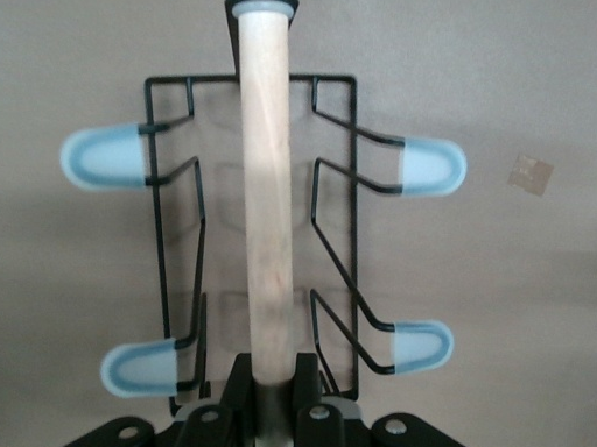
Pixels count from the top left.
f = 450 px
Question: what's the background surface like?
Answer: plain greyish-beige surface

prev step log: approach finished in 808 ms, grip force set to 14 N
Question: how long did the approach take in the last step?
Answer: 808 ms

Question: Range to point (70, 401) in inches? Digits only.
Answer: 12.6

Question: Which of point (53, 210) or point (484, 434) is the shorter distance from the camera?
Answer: point (53, 210)

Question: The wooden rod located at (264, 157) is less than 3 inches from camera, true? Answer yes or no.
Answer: No

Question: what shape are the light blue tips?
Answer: They're flattened tabs with rounded outer ends.

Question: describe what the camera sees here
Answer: A pale wooden rod runs vertically through the middle of the view, with a black wire frame behind it. Four bent wire arms, two per side, end in light blue covers. Black gripper parts with screws show at the bottom, and a small brownish square patch is on the background at right.

